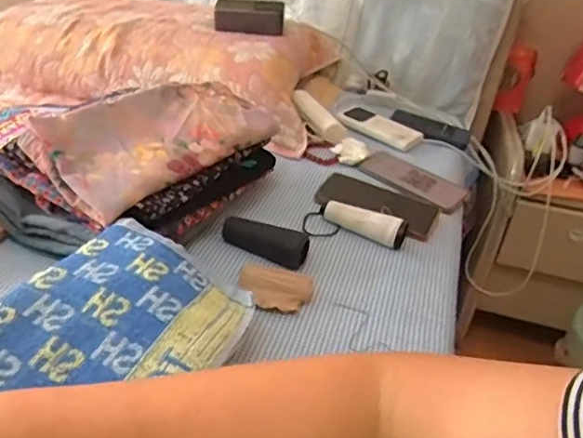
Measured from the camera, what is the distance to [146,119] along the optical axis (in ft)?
2.117

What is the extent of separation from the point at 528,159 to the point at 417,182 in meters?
0.412

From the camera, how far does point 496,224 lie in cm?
108.2

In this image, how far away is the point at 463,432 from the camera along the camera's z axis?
25.4 cm

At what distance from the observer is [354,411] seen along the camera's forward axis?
271 mm

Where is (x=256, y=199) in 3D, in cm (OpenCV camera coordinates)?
(-5.0, -2.7, 74.2)

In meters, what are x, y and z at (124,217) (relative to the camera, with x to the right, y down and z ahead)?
(-0.173, -0.002, 0.538)

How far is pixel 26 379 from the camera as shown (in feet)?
1.205

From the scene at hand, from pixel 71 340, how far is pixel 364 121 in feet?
2.305

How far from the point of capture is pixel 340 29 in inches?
45.70

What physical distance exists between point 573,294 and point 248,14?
0.855 m

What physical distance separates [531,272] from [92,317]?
96.8cm

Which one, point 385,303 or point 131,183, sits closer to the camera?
point 131,183

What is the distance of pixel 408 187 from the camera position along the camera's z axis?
0.830m

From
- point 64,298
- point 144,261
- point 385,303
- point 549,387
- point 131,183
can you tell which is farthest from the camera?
point 385,303

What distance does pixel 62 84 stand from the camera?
926 millimetres

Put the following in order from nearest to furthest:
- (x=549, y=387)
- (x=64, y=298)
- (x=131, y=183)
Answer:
(x=549, y=387)
(x=64, y=298)
(x=131, y=183)

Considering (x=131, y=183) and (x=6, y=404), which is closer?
(x=6, y=404)

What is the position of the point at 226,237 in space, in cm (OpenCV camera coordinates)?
(-8.2, 2.3, 65.8)

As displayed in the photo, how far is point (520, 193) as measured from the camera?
1.060 metres

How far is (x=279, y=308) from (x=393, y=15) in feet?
2.539

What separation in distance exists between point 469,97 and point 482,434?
0.986 metres

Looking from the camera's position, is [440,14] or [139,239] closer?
[139,239]
